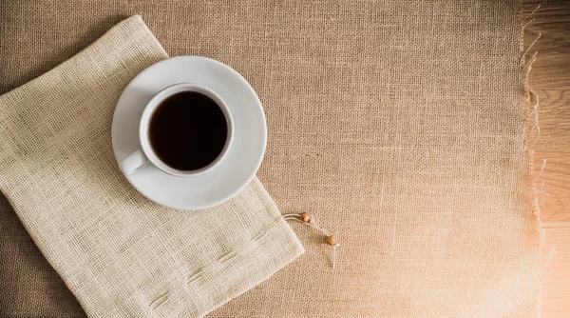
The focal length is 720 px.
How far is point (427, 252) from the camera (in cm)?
76.2
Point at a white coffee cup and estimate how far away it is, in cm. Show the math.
Position in the image: (144, 140)
Edges: (123, 171), (219, 97)
Size in the image = sqrt((219 - 123)^2 + (171 - 97)^2) = 121 px
Physical size ≈ 11.3 cm
Distance = focal length * physical size / size in the image = 720 * 11.3 / 121 = 67.2 cm
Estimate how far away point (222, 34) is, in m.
0.752
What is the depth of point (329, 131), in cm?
75.5
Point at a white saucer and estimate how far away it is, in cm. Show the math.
Position in the image: (237, 149)
Edges: (154, 64), (232, 195)
Size in the image = sqrt((232 - 154)^2 + (195 - 64)^2) = 152 px
Physical size ≈ 14.8 cm
Distance = focal length * physical size / size in the image = 720 * 14.8 / 152 = 70.1 cm
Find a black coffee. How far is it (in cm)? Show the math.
Position in the image: (188, 130)
Edges: (156, 154), (218, 107)
Size in the image = sqrt((218 - 156)^2 + (154 - 107)^2) = 78 px
Physical size ≈ 7.5 cm
Distance = focal length * physical size / size in the image = 720 * 7.5 / 78 = 69.2 cm
